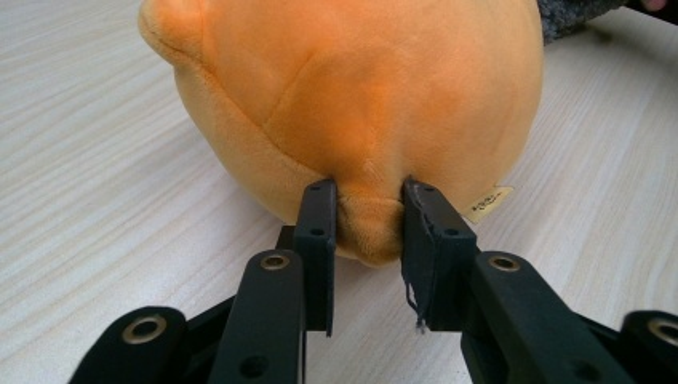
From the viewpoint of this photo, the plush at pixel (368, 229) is 3.8 inches away.
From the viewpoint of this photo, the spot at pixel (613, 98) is 9.5 inches away.
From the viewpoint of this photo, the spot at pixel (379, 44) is 3.9 inches away.
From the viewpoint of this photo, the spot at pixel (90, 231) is 5.9 inches away.
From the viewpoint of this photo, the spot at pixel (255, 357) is 1.9 inches away.
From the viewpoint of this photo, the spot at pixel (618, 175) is 7.7 inches away.
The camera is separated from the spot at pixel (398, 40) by 4.0 inches.
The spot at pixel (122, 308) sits 5.2 inches from the camera.
